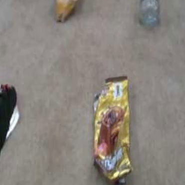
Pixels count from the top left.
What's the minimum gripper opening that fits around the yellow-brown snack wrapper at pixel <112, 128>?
6.8cm
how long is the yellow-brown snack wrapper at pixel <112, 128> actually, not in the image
19.4cm
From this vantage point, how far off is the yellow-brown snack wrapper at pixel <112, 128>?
45.9cm
